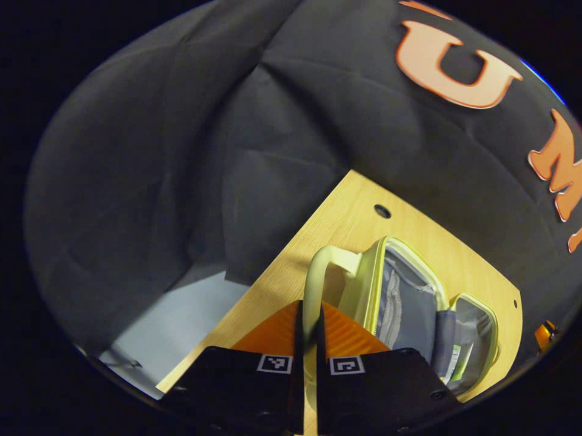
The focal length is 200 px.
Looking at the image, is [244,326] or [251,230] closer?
[244,326]

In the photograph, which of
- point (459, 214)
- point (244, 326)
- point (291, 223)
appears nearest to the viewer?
point (244, 326)

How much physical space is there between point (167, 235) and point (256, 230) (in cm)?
36.6

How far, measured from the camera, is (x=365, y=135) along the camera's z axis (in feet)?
1.574

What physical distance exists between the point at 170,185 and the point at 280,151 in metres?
0.369

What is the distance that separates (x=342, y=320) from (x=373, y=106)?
53.9cm

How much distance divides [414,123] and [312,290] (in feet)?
1.706

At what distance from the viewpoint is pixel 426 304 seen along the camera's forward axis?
0.870 feet

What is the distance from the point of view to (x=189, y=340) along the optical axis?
2.155 feet

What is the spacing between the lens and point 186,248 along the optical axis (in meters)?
0.738

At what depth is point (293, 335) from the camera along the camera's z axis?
94 millimetres

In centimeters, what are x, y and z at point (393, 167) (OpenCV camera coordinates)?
(30.7, -17.8, 51.0)

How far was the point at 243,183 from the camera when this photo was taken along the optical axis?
2.198 ft

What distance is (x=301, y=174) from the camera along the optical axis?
641 mm

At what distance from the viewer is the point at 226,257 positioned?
0.932 meters

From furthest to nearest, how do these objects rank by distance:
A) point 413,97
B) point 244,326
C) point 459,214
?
point 459,214, point 413,97, point 244,326

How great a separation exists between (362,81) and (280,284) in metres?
0.561

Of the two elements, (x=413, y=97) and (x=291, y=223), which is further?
(x=291, y=223)

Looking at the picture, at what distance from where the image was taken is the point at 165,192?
48.6 centimetres

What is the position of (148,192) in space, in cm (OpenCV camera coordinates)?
(-39.4, -8.1, 42.6)

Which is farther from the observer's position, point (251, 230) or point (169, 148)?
point (251, 230)

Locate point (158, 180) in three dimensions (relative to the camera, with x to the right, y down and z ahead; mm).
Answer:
(-371, -117, 439)

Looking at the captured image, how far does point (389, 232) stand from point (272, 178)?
0.427 m
